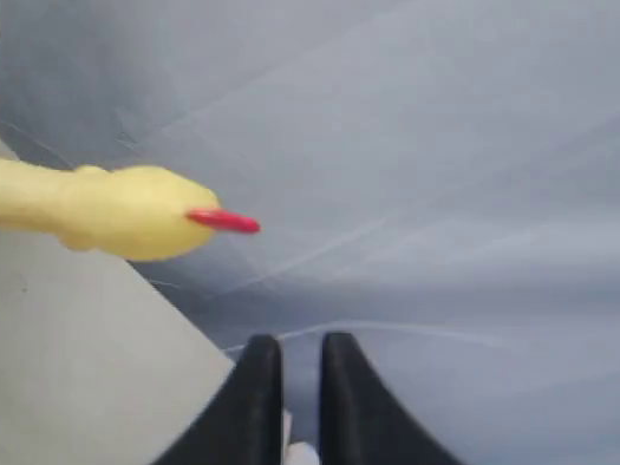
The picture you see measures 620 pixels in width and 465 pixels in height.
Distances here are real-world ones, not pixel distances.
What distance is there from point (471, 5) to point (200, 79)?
0.256 meters

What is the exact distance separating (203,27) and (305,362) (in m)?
0.477

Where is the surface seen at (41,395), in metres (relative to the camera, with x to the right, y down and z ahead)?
(-0.208, 0.127, 0.455)

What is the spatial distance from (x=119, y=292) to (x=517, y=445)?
0.594 m

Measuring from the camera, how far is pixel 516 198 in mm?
562

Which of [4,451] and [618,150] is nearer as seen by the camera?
[4,451]

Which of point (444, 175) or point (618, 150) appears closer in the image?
point (618, 150)

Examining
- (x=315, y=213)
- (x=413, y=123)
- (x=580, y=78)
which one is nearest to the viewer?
(x=580, y=78)

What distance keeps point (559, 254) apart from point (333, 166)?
0.244 m

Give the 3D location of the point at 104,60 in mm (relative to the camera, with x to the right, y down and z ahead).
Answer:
(-203, -170, 571)

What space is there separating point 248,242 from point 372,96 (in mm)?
251

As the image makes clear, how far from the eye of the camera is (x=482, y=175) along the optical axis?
55.3 cm

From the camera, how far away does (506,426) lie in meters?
0.808

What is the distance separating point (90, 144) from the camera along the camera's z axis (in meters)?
0.650

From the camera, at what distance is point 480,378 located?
0.755 metres

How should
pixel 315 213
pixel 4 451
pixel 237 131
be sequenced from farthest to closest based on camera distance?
pixel 315 213 → pixel 237 131 → pixel 4 451

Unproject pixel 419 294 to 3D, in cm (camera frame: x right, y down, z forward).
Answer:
(12.8, 7.2, 68.1)

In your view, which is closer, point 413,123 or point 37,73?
point 413,123

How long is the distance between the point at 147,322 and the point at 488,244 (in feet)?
1.163

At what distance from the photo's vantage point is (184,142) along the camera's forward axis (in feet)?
2.015

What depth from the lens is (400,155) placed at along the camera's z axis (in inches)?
22.01

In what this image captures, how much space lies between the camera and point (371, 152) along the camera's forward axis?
1.853ft

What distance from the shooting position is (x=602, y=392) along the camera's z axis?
2.357 ft
